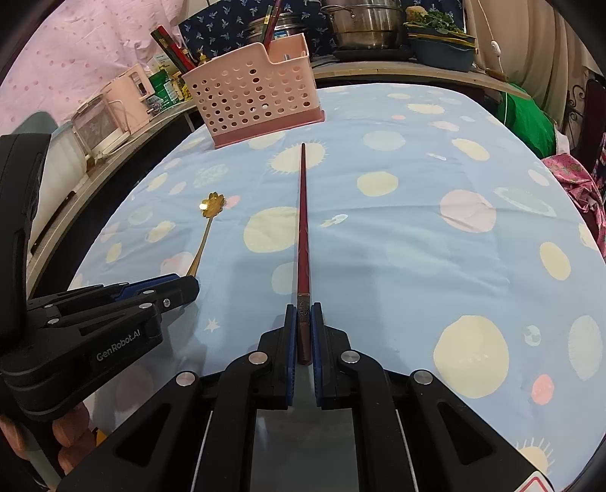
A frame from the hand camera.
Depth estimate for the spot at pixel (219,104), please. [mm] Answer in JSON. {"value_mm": 281}
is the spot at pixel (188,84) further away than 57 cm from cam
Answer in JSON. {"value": false}
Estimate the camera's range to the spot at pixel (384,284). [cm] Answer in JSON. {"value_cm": 13.0}
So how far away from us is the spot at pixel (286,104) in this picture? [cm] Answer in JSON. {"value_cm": 28.2}
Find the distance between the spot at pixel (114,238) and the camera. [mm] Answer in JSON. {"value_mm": 259}
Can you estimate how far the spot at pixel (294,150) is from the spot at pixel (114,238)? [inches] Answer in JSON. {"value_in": 11.2}
